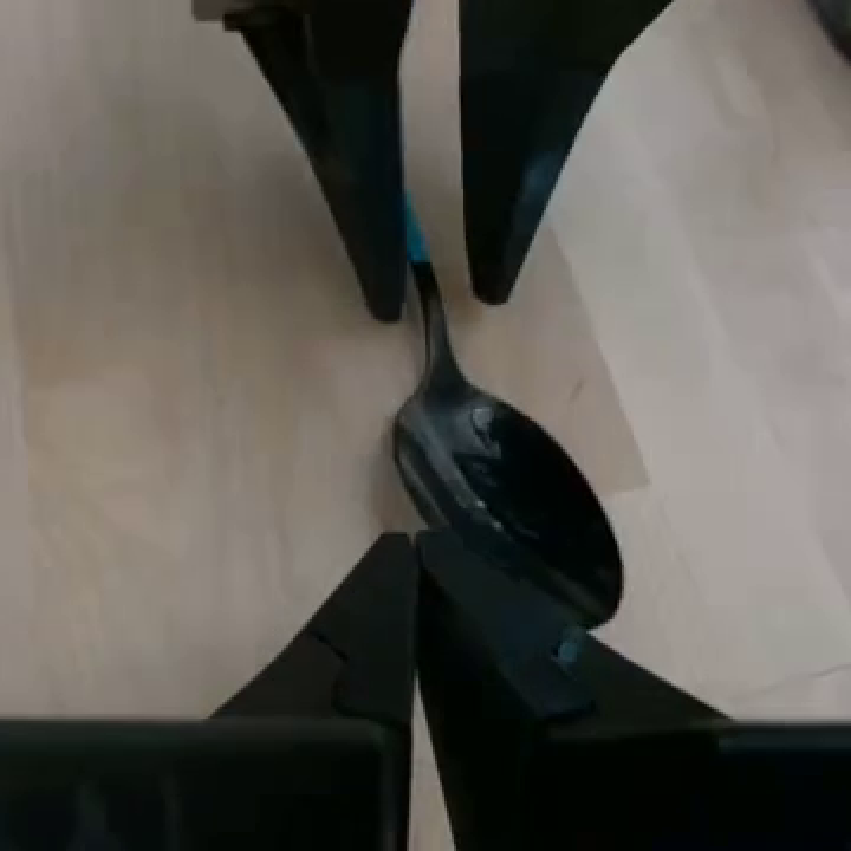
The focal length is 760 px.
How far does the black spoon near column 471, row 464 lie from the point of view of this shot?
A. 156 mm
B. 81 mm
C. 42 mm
A
